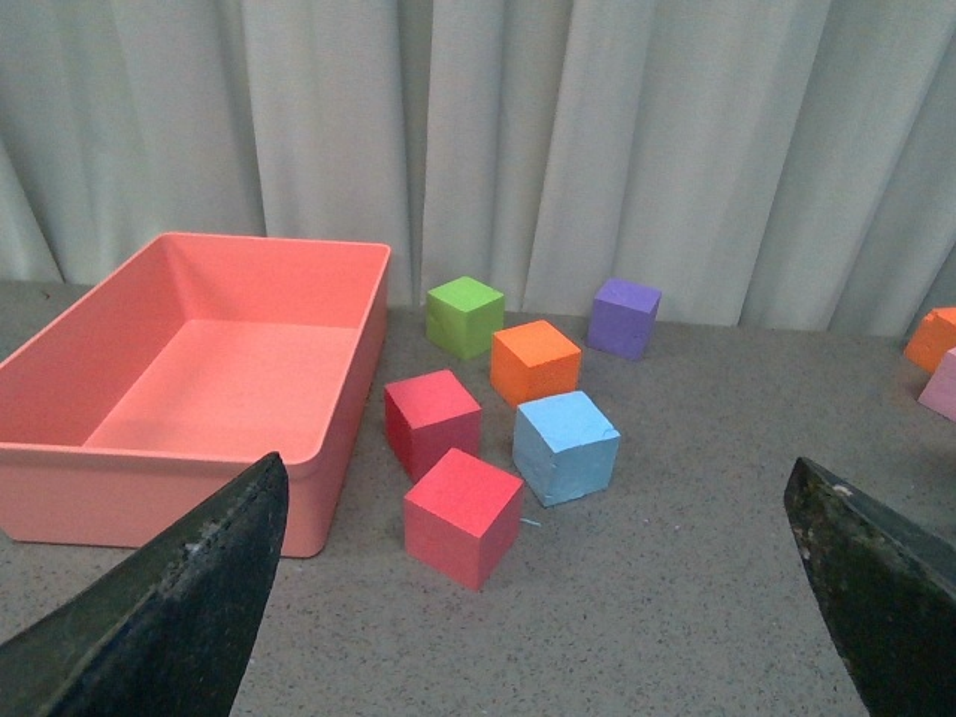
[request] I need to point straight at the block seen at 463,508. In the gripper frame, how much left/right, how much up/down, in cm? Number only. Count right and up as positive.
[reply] (-1.8, -20.5)
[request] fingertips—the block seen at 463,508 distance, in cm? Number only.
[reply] 29.3
